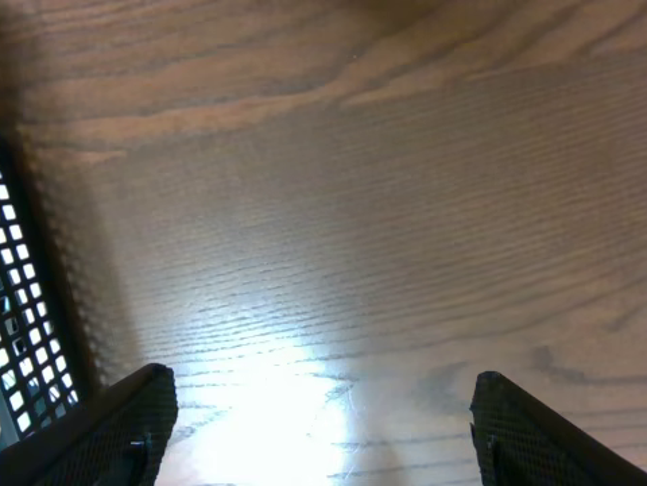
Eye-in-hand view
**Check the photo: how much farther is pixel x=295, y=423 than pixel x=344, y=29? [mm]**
46

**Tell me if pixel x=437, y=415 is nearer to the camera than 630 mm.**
yes

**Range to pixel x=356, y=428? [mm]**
306

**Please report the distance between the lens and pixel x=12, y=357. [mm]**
231

